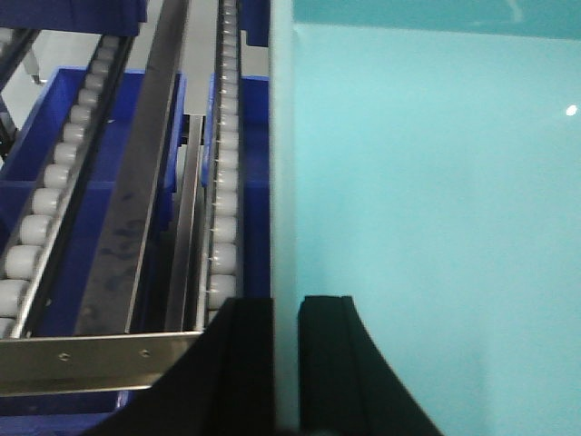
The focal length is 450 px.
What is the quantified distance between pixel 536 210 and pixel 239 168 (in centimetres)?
34.2

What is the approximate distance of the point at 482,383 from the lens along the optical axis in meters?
0.173

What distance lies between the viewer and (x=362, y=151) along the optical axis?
0.212 metres

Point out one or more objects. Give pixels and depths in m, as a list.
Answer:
- teal bin (436, 228): 0.199 m
- roller track (221, 182): 0.480 m

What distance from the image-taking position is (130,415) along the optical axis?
2.68 inches

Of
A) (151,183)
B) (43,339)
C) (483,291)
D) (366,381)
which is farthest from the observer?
(151,183)

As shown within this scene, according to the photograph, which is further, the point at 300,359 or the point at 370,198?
the point at 370,198

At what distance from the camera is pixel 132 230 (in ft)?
1.320

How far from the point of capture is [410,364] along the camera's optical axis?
174 millimetres

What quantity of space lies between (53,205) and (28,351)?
0.503ft

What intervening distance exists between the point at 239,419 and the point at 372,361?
28 mm

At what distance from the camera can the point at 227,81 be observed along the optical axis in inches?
25.15

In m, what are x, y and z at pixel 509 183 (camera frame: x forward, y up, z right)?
(0.207, 0.006, 0.105)

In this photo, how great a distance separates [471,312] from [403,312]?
28mm

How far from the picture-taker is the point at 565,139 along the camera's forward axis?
8.37 inches

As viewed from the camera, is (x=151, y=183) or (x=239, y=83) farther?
(x=239, y=83)

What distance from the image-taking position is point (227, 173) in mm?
494

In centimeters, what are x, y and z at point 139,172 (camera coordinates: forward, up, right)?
(46.0, 2.6, -14.3)
